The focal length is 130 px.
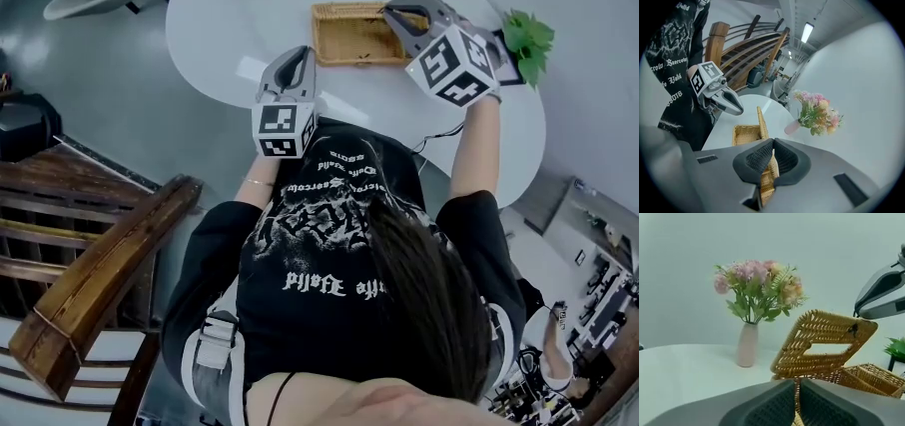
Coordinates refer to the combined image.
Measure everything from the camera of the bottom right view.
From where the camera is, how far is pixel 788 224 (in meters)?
0.54

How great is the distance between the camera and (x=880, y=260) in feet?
1.50

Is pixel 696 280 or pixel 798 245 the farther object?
pixel 696 280

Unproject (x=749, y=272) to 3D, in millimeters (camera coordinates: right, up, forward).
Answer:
(-55, 111, 315)

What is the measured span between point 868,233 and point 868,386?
0.66 meters

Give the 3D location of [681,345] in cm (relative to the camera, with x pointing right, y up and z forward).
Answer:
(-31.6, -9.0, 43.1)

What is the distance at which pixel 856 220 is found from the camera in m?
0.47

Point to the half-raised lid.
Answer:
[824, 341]

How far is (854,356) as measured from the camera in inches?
20.63

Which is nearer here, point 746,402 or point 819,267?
point 746,402

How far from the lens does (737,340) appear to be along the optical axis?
2.063 ft

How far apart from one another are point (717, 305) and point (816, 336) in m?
0.59

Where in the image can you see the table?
(647, 374)

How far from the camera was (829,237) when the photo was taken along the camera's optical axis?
0.51 meters

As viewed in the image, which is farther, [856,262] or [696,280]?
[696,280]

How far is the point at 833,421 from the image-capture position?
6.1 cm

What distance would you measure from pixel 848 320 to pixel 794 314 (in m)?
0.40

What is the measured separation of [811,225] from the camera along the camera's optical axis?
1.707 feet

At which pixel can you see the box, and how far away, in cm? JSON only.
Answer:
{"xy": [879, 379], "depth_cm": 23.6}

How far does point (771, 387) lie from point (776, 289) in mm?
280
